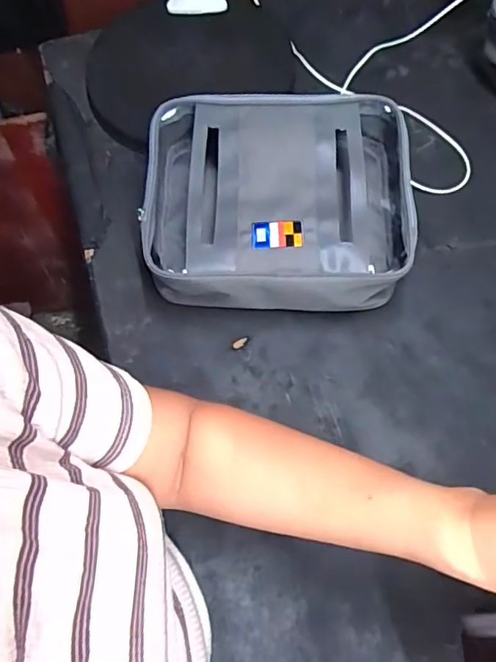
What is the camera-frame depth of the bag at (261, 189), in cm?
56.6
